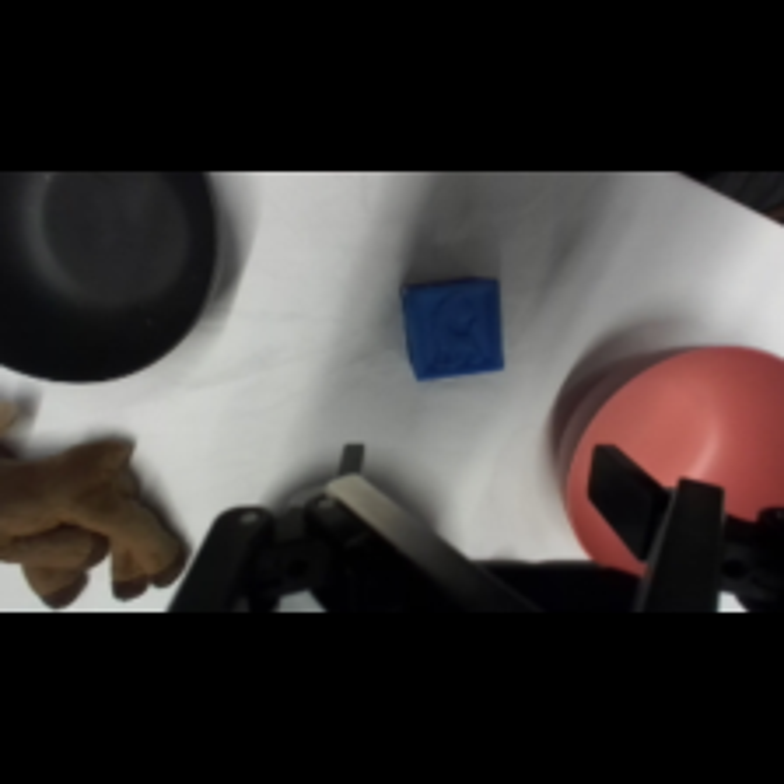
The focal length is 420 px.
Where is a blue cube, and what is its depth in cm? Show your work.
Position in the image: (453, 327)
Edge pixels: (449, 285), (460, 376)
Apparent size = √((460 - 449)² + (376 - 285)²) = 92 px
Real size ≈ 5.5 cm
Distance = focal length × real size / apparent size = 420 × 5.5 / 92 = 25.1 cm
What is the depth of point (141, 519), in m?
0.30
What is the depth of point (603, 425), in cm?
31.6
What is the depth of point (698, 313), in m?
0.31
